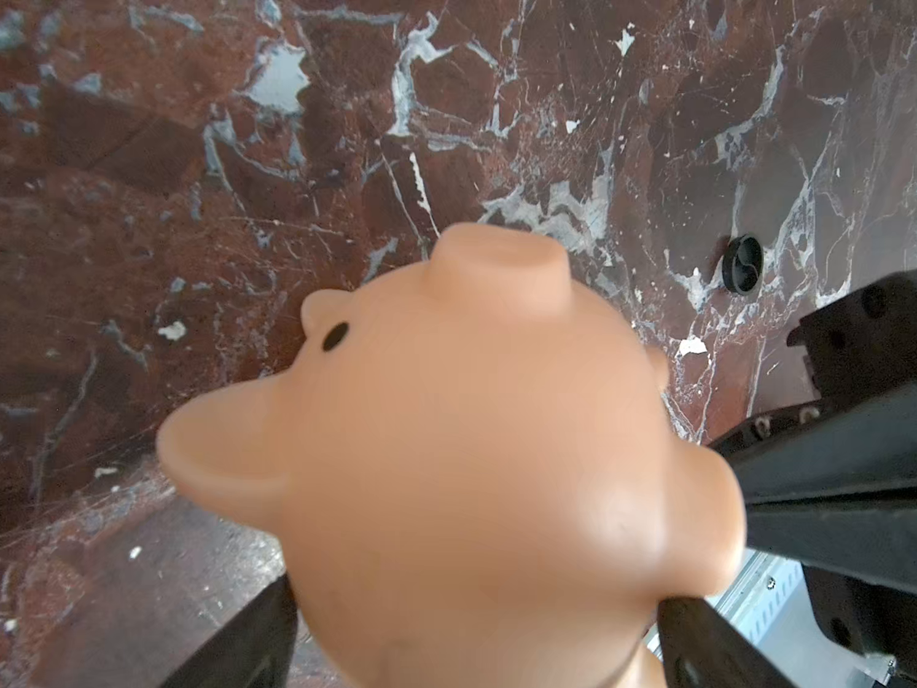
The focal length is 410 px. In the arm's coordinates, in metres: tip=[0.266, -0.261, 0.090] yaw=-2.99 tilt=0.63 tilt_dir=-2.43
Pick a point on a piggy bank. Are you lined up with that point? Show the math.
Piggy bank: pixel (468, 474)
Going straight down, the gripper lands at: (476, 601)
Gap right in the picture ≈ -0.012 m
Gap up in the picture ≈ 0.037 m
Picture right, in the arm's axes = (cos(yaw), sin(yaw)) = (cos(-2.99), sin(-2.99)) = (-0.989, -0.151)
Picture up, in the arm's axes = (-sin(yaw), cos(yaw)) = (0.151, -0.989)
Move = gap right × picture right + gap up × picture up = -0.012 × (-0.989, -0.151) + 0.037 × (0.151, -0.989) = (0.017, -0.035) m
New position = tip + move = (0.266, -0.261) + (0.017, -0.035) = (0.283, -0.296) m
Distance to move = √(0.017² + (-0.035)²) = 0.039 m
Lined up (within 0.02 m)? 0.039 ≥ 0.02, so no
